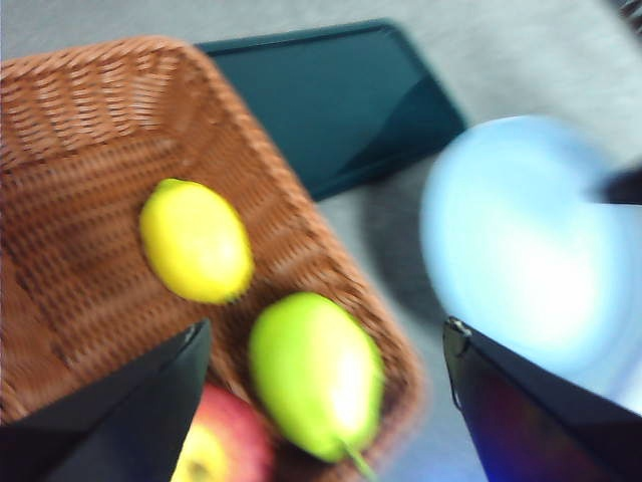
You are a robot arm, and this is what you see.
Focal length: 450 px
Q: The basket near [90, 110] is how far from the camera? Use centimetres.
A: That's 29.7cm.
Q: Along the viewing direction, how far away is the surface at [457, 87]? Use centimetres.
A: Roughly 51.6cm.
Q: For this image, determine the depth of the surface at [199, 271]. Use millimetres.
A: Its depth is about 255mm.
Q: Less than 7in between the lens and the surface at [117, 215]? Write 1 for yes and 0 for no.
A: 0
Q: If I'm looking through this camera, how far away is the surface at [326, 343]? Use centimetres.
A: About 24.1cm.
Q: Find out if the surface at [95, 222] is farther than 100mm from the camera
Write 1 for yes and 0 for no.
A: 1
